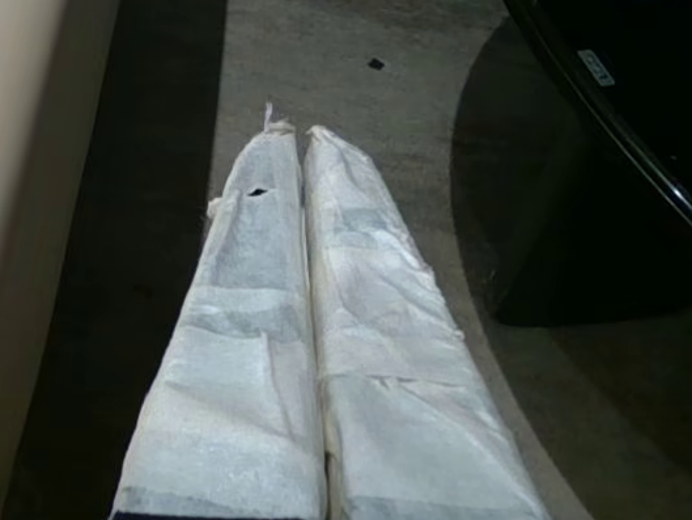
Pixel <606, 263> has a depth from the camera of 30.7 in.
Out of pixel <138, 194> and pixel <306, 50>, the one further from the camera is pixel <306, 50>.
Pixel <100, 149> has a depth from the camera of 34.6 in.
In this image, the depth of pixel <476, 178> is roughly 39.0 in.
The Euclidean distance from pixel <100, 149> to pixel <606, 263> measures 20.1 in.
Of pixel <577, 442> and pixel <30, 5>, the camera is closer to pixel <30, 5>.
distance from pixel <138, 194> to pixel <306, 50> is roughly 12.1 in
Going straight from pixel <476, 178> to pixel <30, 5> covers 26.2 in.
